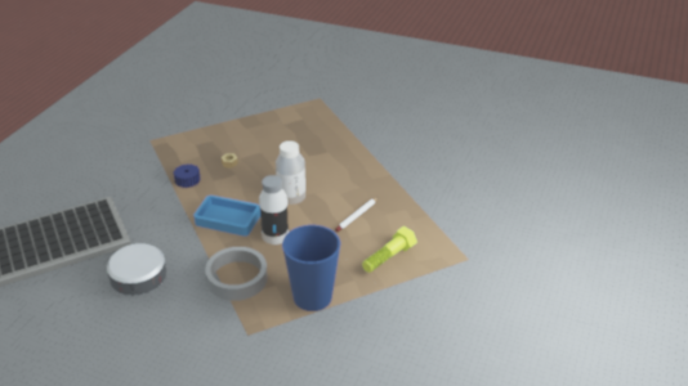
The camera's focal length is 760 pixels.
The camera's distance to the tray seen at (227, 215) comes out to 49.8 in.
The camera's distance to the bolt seen at (391, 248) comes out to 46.2 in.
The camera's distance to the cup seen at (312, 275) comes out to 41.1 in.
The camera's distance to the spot at pixel (376, 287) comes out to 44.9 in.
